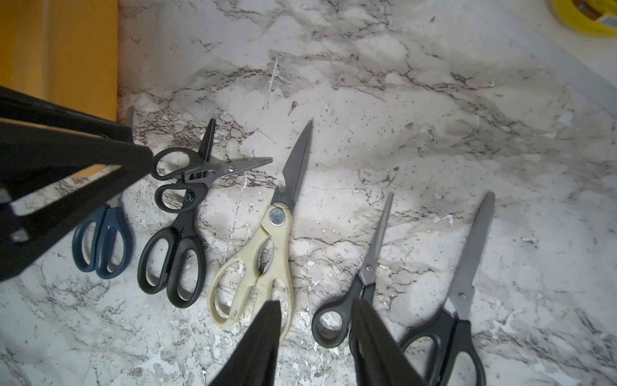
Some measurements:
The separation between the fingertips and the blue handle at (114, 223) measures 24.2 cm.
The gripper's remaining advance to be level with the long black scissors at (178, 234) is 11.1 cm.
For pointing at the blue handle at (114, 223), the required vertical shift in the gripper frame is down.
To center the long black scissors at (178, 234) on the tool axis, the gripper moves 13.2 cm to the left and 4.4 cm down.
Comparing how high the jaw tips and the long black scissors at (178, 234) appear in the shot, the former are lower.
